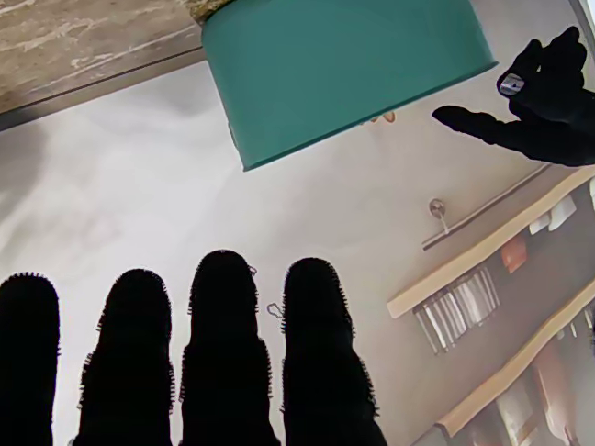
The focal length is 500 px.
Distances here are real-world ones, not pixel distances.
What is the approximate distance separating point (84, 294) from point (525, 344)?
0.735 metres

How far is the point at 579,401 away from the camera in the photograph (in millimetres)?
981

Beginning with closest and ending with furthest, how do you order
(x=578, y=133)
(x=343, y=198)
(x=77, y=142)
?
(x=578, y=133) < (x=77, y=142) < (x=343, y=198)

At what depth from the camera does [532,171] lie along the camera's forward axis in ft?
3.097

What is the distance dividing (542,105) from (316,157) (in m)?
0.390

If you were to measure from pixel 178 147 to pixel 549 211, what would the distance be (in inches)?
26.77

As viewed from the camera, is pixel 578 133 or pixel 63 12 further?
pixel 578 133

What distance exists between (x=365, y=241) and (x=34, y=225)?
0.459 meters

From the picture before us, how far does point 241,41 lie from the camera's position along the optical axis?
459 mm

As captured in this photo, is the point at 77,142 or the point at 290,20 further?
the point at 77,142

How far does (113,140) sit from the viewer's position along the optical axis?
1.970 ft

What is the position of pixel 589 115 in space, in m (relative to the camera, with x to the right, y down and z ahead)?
(0.203, -0.075, 0.387)

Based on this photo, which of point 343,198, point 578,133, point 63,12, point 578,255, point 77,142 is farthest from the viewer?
point 578,255

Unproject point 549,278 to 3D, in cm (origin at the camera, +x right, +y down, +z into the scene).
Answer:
(44.0, 10.0, 94.9)

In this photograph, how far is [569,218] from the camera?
0.991 metres

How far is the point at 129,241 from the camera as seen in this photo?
0.602 m

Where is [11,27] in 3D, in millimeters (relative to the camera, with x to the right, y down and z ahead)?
(-182, -125, 303)

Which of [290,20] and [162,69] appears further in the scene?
[162,69]

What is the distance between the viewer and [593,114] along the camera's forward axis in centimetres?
38.8

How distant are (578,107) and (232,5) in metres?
0.287

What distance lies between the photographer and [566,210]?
985 mm

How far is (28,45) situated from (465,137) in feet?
2.322

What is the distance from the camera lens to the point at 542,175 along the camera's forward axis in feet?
3.131
